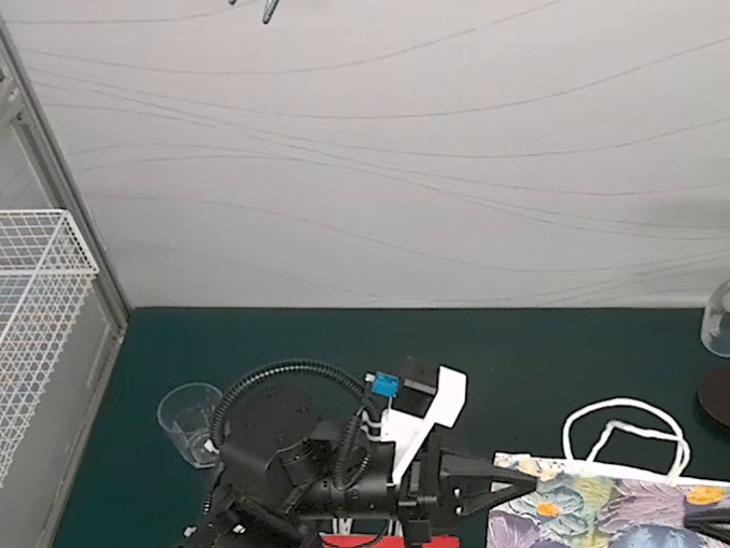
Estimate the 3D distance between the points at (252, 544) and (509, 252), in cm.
70.5
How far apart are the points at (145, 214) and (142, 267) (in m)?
0.092
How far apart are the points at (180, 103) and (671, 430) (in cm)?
78.0
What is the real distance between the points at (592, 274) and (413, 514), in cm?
72.1
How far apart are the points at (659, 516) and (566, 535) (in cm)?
7.9
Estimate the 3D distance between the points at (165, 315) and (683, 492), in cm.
92.6
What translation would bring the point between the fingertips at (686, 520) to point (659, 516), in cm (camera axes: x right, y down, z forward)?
-2.2, -0.4, -0.2
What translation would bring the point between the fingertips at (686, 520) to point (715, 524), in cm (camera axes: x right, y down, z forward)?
1.9, 0.1, -1.2
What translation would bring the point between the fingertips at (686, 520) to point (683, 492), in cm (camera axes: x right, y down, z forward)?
-1.1, -2.6, -3.0
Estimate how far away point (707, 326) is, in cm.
95.3
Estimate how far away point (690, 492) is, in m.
0.590
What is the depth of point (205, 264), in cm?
119.0
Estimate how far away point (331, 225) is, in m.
1.166
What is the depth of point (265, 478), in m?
0.526
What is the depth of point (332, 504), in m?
0.600
